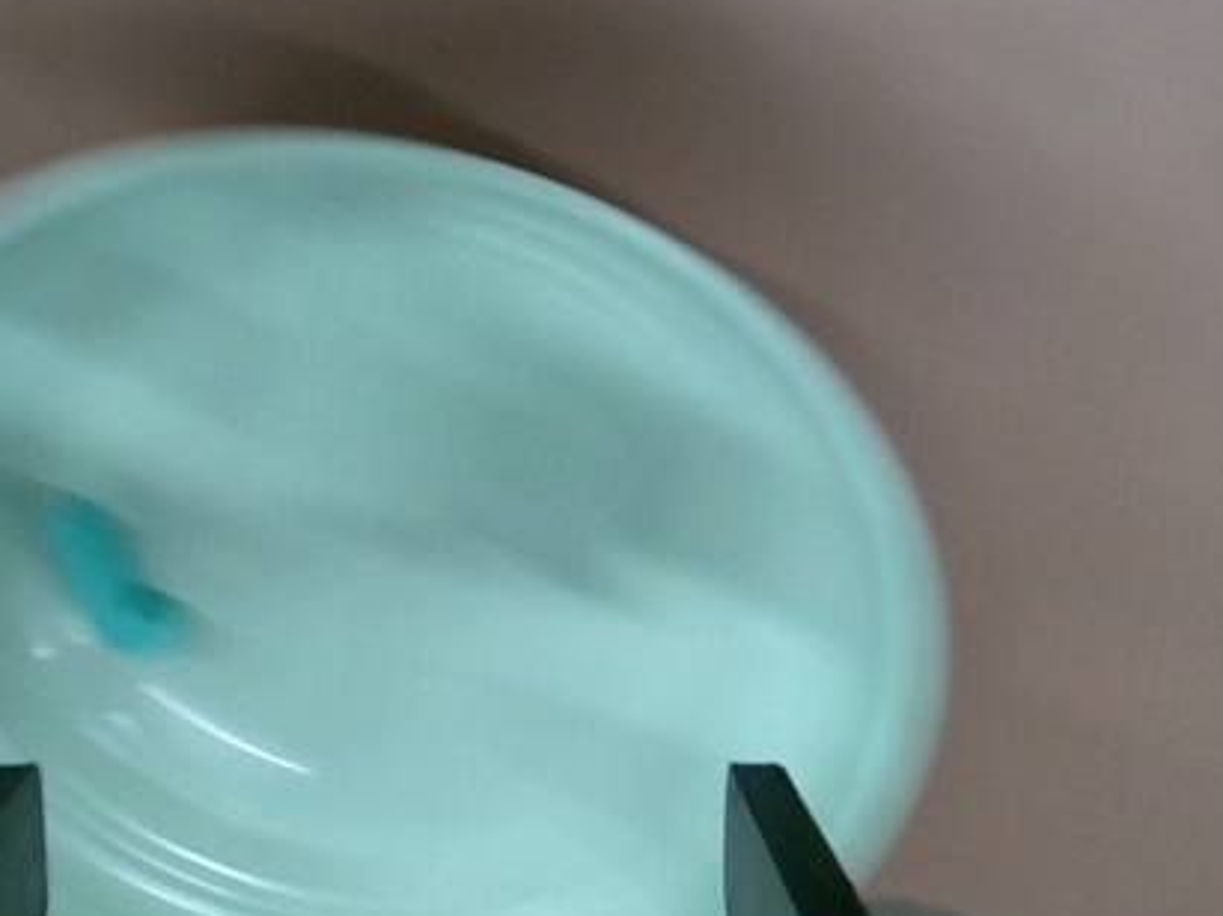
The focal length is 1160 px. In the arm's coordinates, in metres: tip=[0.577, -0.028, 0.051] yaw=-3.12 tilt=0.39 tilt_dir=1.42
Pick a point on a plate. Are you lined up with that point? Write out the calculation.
Plate: at (501, 530)
Where the gripper would land: (425, 552)
Offset right in the image ≈ 0.014 m
Offset up in the image ≈ 0.005 m
Image right, in the arm's axes = (cos(yaw), sin(yaw)) = (cos(-3.12), sin(-3.12)) = (-1.000, -0.022)
Image up, in the arm's axes = (-sin(yaw), cos(yaw)) = (0.022, -1.000)
Move = offset right · image right + offset up · image up = 0.014 · (-1.000, -0.022) + 0.005 · (0.022, -1.000) = (-0.014, -0.005) m
Target = tip + move = (0.577, -0.028) + (-0.014, -0.005) = (0.563, -0.033) m
Distance to move = √((-0.014)² + (-0.005)²) = 0.015 m
Lined up (within 0.02 m)? 0.015 < 0.02, so yes
